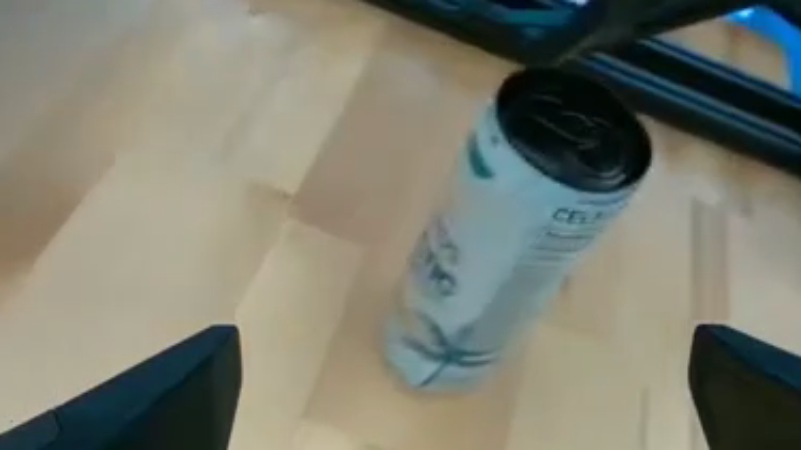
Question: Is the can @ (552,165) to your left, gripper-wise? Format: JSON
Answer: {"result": false}

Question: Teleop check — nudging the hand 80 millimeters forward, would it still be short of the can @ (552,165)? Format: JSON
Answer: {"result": true}

